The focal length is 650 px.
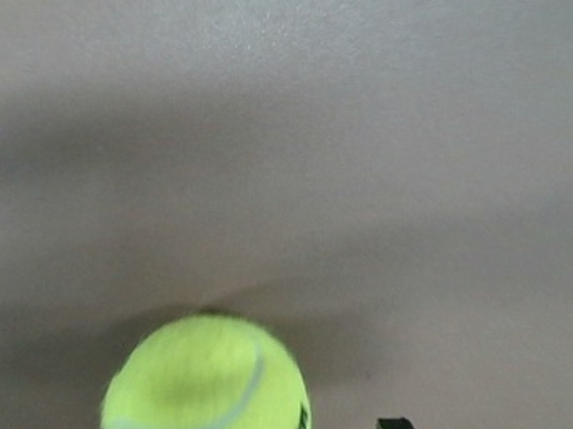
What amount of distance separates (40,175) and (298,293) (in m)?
0.104

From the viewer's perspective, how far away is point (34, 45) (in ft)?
0.697

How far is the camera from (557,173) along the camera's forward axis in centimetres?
24.4

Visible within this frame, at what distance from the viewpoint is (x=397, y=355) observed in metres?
0.255

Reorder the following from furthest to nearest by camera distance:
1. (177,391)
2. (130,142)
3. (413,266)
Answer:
1. (413,266)
2. (130,142)
3. (177,391)

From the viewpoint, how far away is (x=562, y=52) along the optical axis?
0.233m

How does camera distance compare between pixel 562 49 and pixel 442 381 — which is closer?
pixel 562 49

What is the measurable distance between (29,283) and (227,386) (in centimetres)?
8.9

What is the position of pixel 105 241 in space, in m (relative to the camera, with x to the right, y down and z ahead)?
(-0.066, 0.010, 0.232)

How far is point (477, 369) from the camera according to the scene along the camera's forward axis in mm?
260

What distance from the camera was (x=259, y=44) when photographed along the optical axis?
221mm

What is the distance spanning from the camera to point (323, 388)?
256 mm

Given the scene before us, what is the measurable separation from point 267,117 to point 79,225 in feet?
0.258

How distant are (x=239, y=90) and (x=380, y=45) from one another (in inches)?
2.02

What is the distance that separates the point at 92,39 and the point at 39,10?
2.0 cm

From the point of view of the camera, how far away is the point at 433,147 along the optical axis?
23.6 centimetres

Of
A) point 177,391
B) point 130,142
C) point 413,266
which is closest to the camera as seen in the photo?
point 177,391

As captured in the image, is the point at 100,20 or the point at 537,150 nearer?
the point at 100,20

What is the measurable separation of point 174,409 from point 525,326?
14.2 centimetres

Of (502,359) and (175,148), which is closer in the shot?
(175,148)

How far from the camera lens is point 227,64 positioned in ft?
0.725

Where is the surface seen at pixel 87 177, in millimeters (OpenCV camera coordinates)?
(-71, -13, 225)

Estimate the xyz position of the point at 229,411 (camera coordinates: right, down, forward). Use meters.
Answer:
(-0.018, 0.059, 0.194)
